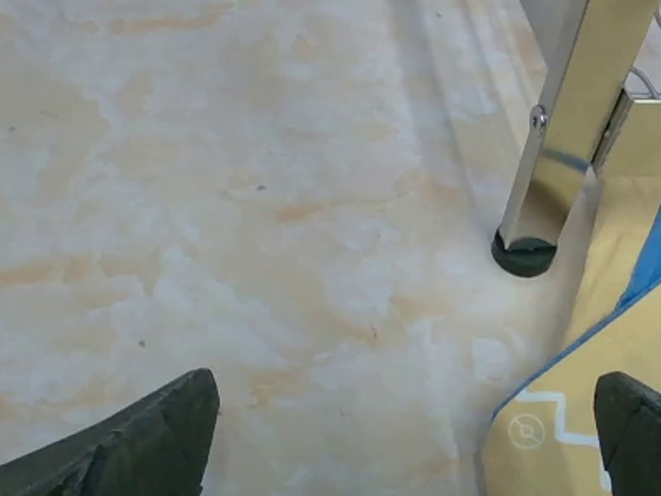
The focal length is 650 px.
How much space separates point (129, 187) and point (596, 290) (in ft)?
0.575

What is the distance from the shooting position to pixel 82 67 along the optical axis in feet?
0.995

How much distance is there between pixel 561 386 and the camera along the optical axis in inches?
7.19

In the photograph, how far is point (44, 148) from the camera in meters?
0.271

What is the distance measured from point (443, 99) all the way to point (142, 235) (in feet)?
0.465

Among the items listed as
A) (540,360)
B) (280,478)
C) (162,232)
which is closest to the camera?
(280,478)

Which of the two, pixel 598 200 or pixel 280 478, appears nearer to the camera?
pixel 280 478

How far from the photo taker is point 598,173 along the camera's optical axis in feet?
0.646

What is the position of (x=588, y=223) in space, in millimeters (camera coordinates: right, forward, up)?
(100, 245, 10)

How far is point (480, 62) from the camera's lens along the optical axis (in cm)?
30.9

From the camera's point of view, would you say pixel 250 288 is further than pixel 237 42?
No

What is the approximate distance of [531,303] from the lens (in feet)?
0.735

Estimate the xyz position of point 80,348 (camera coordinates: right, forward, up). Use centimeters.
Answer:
(-7.9, 21.5, -3.3)

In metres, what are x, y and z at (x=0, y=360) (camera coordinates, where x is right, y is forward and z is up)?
(-0.103, 0.212, -0.036)

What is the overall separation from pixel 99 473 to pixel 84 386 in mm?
119

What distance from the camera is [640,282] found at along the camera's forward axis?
0.684ft

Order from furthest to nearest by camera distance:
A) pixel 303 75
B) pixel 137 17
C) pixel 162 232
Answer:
pixel 137 17, pixel 303 75, pixel 162 232

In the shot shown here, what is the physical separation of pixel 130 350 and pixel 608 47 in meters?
0.167

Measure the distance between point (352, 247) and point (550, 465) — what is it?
0.349 ft

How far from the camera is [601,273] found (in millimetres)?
211

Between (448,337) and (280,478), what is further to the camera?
(448,337)

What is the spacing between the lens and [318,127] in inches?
11.03

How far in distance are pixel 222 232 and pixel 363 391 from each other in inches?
3.23
